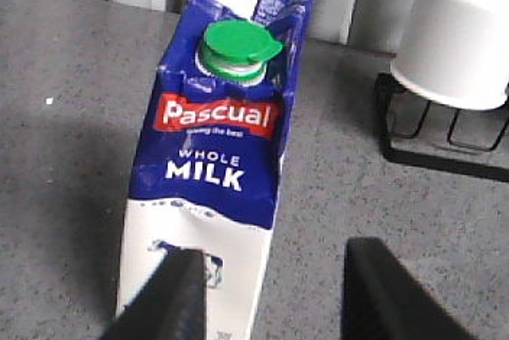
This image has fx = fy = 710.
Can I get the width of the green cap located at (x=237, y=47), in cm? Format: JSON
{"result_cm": 3.1}
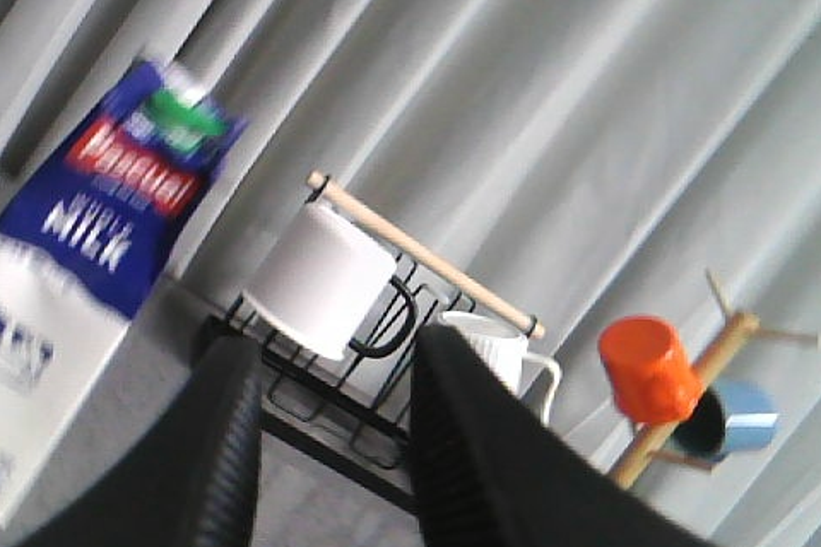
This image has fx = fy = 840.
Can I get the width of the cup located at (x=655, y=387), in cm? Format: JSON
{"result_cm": 7.0}
